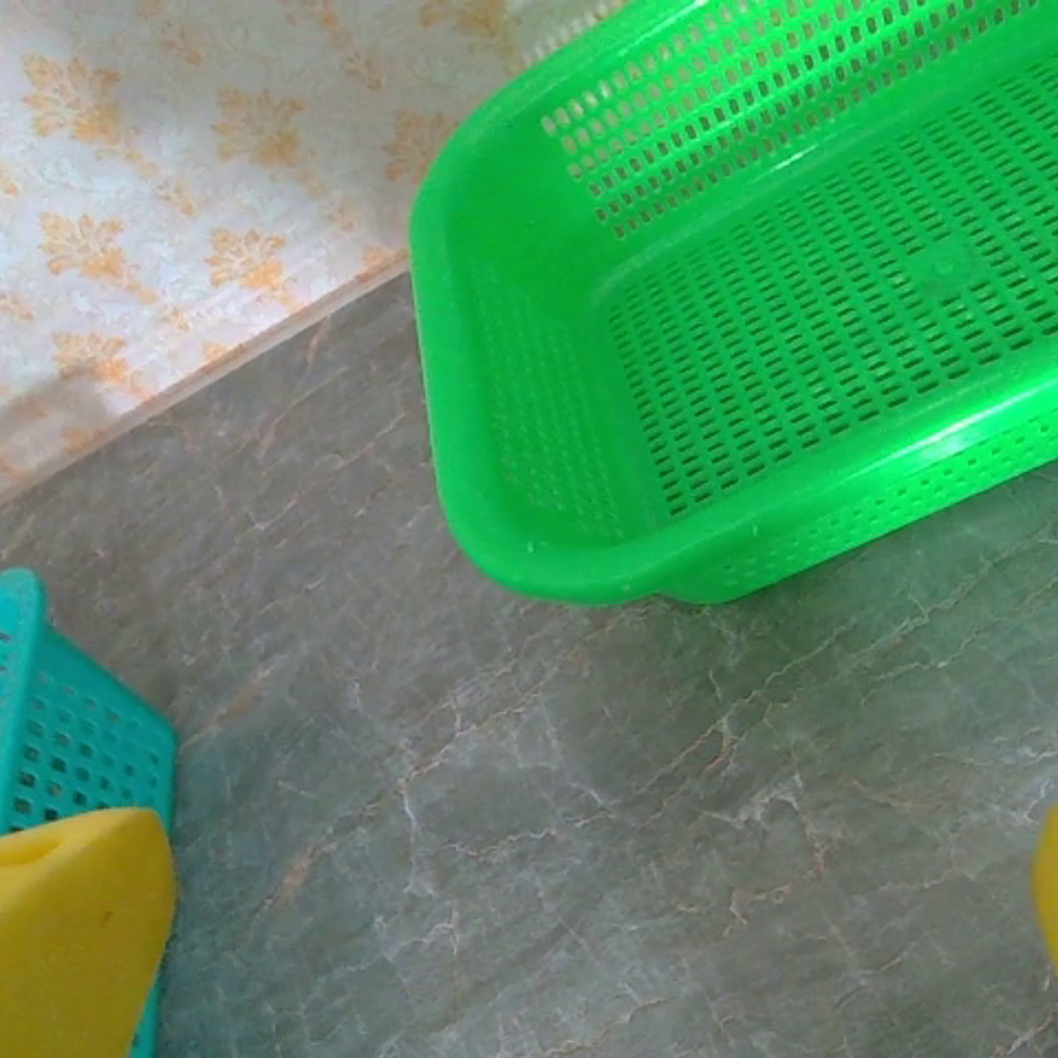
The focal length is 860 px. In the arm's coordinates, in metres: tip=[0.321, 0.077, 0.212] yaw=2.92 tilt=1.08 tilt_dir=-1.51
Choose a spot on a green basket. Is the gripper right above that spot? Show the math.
Green basket: at (781, 274)
Spot straight below the gripper: (929, 973)
Error right in the picture ≈ -0.007 m
Error up in the picture ≈ 0.273 m
Picture right, in the arm's axes = (cos(yaw), sin(yaw)) = (cos(2.92), sin(2.92)) = (-0.976, 0.220)
Picture up, in the arm's axes = (-sin(yaw), cos(yaw)) = (-0.220, -0.976)
Move = error right · picture right + error up · picture up = -0.007 · (-0.976, 0.220) + 0.273 · (-0.220, -0.976) = (-0.053, -0.268) m
New position = tip + move = (0.321, 0.077) + (-0.053, -0.268) = (0.268, -0.191) m
Length of the move = √((-0.053)² + (-0.268)²) = 0.273 m
Lined up (within 0.02 m)? 0.273 ≥ 0.02, so no
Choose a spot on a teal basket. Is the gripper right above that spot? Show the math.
Teal basket: at (76, 739)
Spot straight below the gripper: (929, 973)
Error right in the picture ≈ -0.311 m
Error up in the picture ≈ 0.092 m
Picture right, in the arm's axes = (cos(yaw), sin(yaw)) = (cos(2.92), sin(2.92)) = (-0.976, 0.220)
Picture up, in the arm's axes = (-sin(yaw), cos(yaw)) = (-0.220, -0.976)
Move = error right · picture right + error up · picture up = -0.311 · (-0.976, 0.220) + 0.092 · (-0.220, -0.976) = (0.283, -0.158) m
New position = tip + move = (0.321, 0.077) + (0.283, -0.158) = (0.604, -0.081) m
Length of the move = √(0.283² + (-0.158)²) = 0.324 m
Lined up (within 0.02 m)? 0.324 ≥ 0.02, so no
